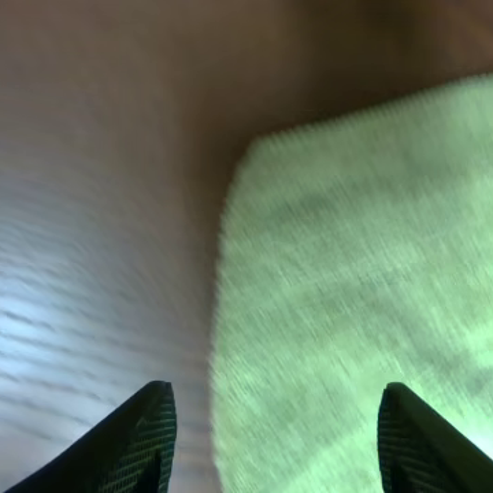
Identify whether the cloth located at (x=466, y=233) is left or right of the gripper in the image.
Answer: Right
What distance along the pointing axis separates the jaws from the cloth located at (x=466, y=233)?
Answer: Approx. 9.9cm
